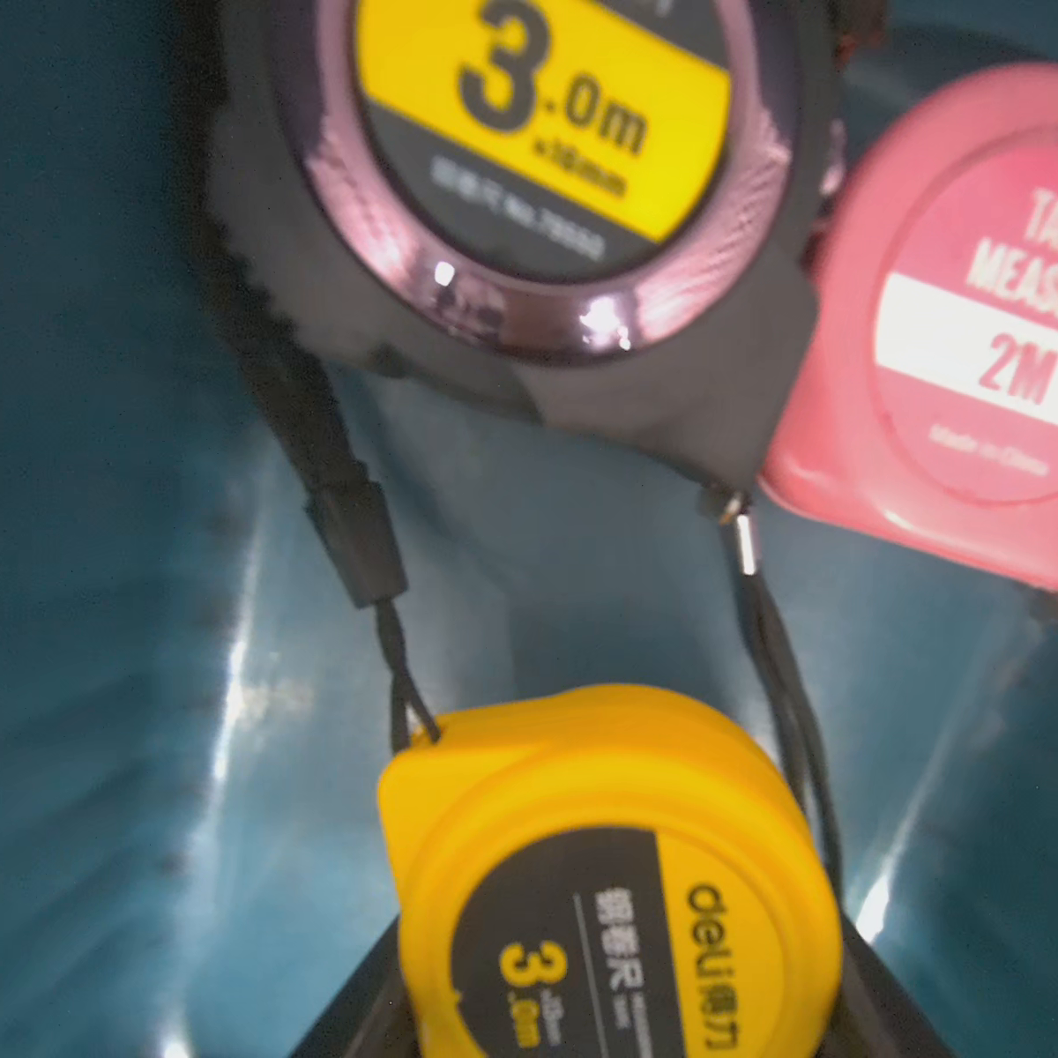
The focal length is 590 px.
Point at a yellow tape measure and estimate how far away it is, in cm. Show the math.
Location: (548, 112)
Opposite edges: (372, 140), (724, 140)
Apparent span = 724 - 372 = 352 px
True span ≈ 3.5 cm
Distance from the camera = focal length * true span / apparent span = 590 * 3.5 / 352 = 5.9 cm
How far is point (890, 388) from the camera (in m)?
0.073
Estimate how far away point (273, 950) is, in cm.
12.3
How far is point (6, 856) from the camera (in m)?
0.082
